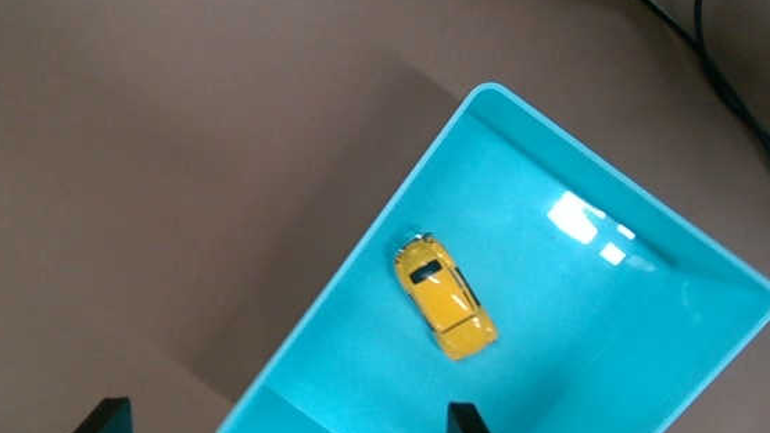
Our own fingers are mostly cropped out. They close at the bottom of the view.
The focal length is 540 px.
In camera coordinates, the turquoise bin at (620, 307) has a depth of 44.3 cm.
The camera sees the yellow beetle car at a depth of 42.2 cm.
Measured sideways from the fingers, the position of the yellow beetle car is 9.2 cm right.
